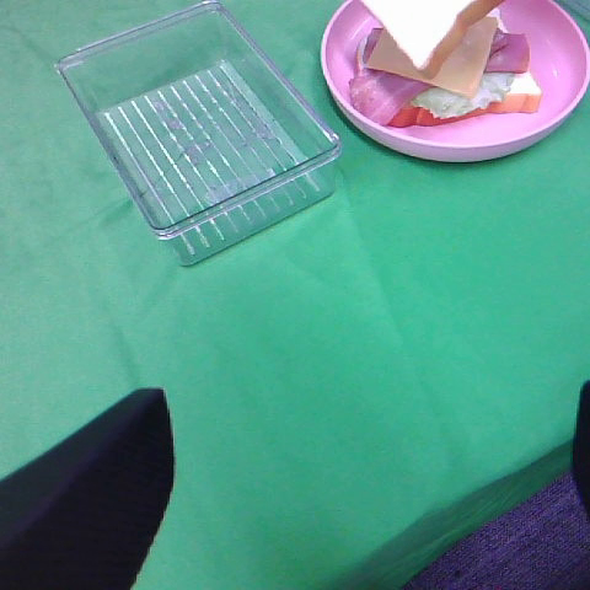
**Question:** Robot self-check: advance 70 centimetres in gripper direction; still short of the plate at (561, 66)?
[a] No
[b] Yes
**Answer:** a

**Question:** Looking at the gripper, is the plate at (561, 66) off to its left or its right?
[a] right
[b] left
**Answer:** a

**Question:** How far are the tips of the gripper jaws from the sandwich at (400, 89)?
[a] 80.9 centimetres
[b] 37.4 centimetres
**Answer:** b

**Question:** Vertically, in the gripper's view, how far is the plate at (561, 66) from the jaws' center line?
[a] 4.9 centimetres up
[b] 4.9 centimetres down
**Answer:** a

